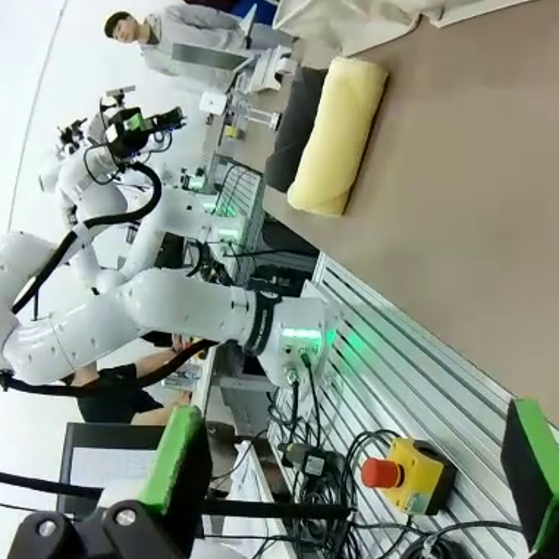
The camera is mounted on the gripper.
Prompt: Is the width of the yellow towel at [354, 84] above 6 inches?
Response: no

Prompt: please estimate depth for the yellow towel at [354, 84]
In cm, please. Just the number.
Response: 64.3

